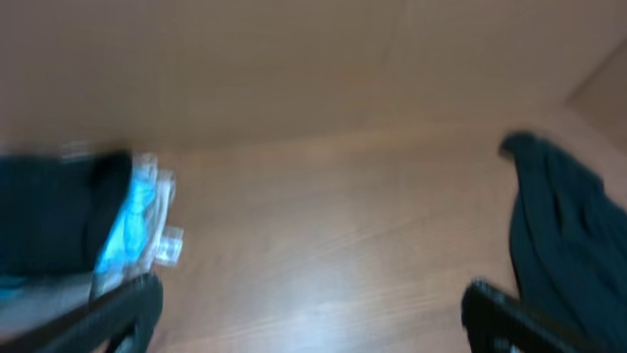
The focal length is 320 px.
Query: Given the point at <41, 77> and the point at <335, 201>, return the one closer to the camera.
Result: point at <41, 77>
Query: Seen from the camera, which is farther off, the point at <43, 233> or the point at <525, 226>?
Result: point at <525, 226>
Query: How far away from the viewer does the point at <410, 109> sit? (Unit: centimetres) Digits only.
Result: 76.8
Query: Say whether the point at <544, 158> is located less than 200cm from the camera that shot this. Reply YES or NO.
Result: YES
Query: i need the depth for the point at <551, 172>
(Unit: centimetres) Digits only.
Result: 72.6
